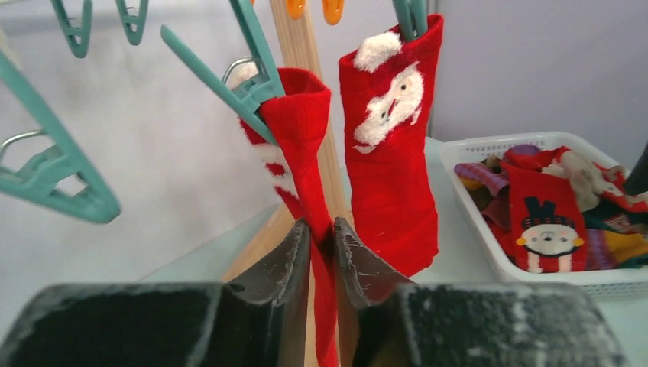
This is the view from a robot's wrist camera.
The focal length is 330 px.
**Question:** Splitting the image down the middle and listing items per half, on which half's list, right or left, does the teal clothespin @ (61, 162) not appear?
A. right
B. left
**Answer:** A

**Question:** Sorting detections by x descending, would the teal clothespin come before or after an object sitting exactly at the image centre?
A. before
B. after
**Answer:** B

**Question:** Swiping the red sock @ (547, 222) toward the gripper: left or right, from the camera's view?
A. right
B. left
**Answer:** B

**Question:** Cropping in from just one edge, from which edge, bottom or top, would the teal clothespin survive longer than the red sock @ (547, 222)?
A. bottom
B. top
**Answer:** A

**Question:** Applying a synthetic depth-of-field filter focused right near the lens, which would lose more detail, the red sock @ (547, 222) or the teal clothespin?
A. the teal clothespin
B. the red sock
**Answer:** B

